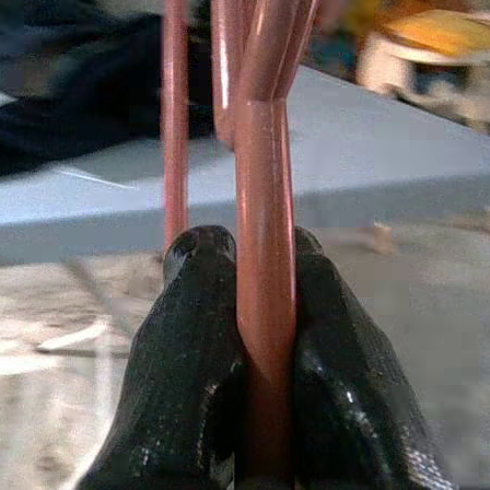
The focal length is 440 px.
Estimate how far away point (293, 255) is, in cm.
6.4
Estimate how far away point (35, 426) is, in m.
1.008
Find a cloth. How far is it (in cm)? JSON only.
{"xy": [95, 101], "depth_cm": 40.9}
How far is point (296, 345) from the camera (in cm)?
6.1
